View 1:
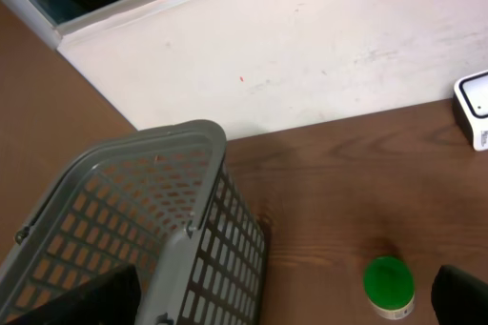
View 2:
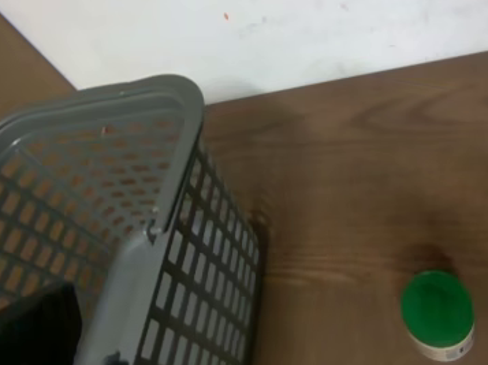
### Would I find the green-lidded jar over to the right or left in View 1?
Right.

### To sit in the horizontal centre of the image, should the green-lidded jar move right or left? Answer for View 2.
Left.

